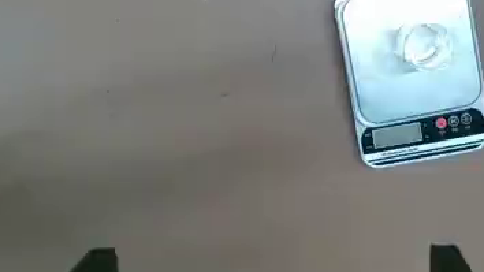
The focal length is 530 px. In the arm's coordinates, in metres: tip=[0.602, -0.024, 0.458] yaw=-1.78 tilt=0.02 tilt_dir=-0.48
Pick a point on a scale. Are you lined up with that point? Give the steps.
Scale: pixel (408, 33)
Spot straight below the gripper: (300, 72)
Offset right in the picture ~ 0.115 m
Offset up in the picture ~ 0.046 m
Picture right, in the arm's axes = (cos(yaw), sin(yaw)) = (cos(-1.78), sin(-1.78)) = (-0.208, -0.978)
Picture up, in the arm's axes = (-sin(yaw), cos(yaw)) = (0.978, -0.208)
Move = offset right * picture right + offset up * picture up = 0.115 * (-0.208, -0.978) + 0.046 * (0.978, -0.208) = (0.021, -0.122) m
Goal = tip + move = (0.602, -0.024) + (0.021, -0.122) = (0.623, -0.146) m
Distance to move = sqrt(0.021**2 + (-0.122)**2) = 0.124 m
Lined up (within 0.02 m)? 0.124 >= 0.02, so no
